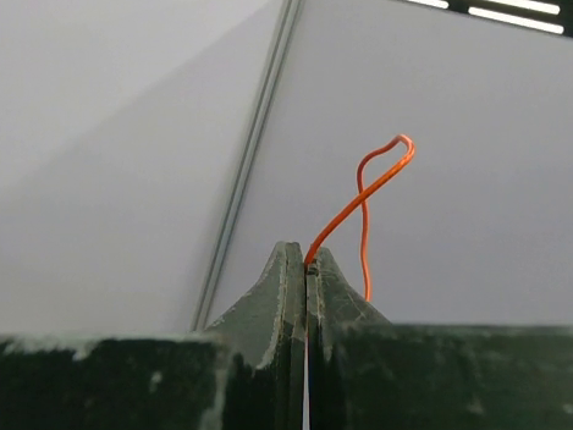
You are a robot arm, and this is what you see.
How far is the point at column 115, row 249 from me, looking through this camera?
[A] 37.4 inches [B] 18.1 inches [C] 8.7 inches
A
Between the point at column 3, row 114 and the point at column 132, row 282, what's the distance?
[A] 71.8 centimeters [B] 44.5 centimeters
B
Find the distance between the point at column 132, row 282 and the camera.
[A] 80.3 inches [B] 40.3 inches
B
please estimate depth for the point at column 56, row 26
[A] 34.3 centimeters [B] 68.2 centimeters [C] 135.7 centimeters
B
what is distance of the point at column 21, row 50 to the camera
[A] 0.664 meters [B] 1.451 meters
A
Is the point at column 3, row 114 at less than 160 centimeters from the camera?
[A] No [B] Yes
B
